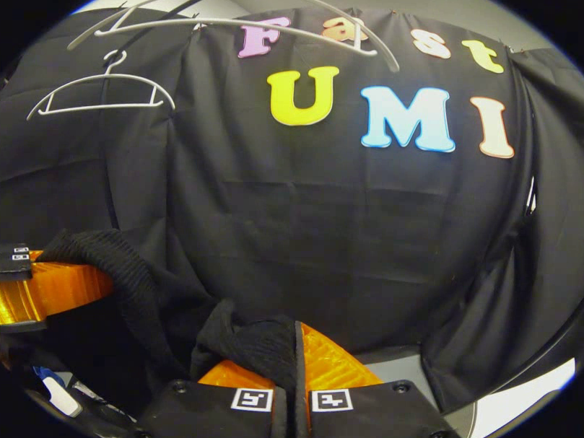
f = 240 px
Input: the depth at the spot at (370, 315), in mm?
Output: about 858 mm
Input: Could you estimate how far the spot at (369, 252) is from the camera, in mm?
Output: about 811 mm
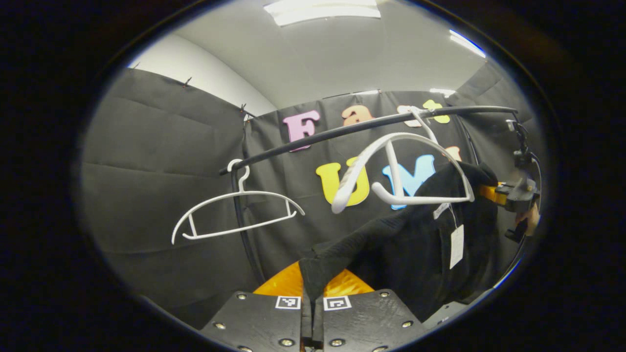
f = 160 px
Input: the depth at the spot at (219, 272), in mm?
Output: about 679 mm
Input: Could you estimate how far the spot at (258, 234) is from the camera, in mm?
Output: about 1086 mm
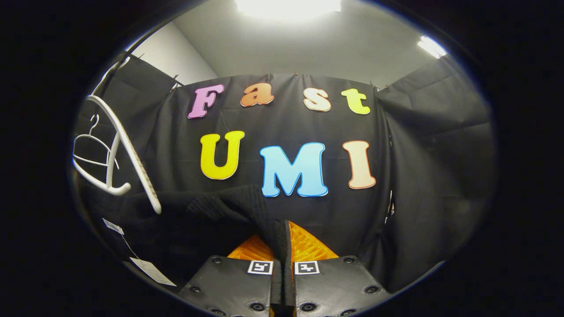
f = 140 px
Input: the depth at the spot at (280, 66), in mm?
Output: about 2048 mm
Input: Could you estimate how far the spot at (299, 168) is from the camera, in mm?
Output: about 691 mm
